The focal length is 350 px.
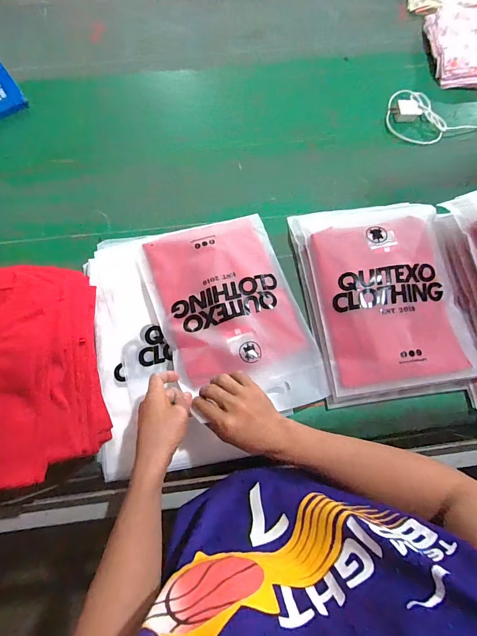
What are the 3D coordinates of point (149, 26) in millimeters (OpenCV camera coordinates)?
(-211, -688, 825)

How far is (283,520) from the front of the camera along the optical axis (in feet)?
1.289

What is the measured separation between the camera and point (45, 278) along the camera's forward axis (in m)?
0.472

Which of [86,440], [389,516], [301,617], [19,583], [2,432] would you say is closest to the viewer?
[301,617]

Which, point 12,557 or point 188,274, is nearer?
point 188,274

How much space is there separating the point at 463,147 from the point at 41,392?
917 millimetres

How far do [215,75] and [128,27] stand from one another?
0.250 m

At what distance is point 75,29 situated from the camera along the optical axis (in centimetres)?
84.0

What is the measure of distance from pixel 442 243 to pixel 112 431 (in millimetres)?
638

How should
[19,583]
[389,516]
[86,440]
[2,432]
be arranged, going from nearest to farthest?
[389,516], [2,432], [86,440], [19,583]

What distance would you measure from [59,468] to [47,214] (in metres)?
0.502

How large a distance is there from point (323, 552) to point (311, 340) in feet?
1.103

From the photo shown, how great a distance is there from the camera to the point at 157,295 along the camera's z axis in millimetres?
604

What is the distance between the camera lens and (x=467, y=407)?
588 mm

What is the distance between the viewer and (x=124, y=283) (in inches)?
24.54

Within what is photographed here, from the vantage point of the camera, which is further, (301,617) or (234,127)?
(234,127)

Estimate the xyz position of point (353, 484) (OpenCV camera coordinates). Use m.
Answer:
(0.142, 0.204, 0.439)

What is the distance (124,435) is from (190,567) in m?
0.264

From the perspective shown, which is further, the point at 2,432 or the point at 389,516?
the point at 2,432

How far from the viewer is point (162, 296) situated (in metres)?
0.604

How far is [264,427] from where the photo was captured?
46.5cm

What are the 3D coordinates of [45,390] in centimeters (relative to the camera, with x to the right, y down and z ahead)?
(-25.4, 9.4, 46.1)

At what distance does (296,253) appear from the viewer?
0.654 m
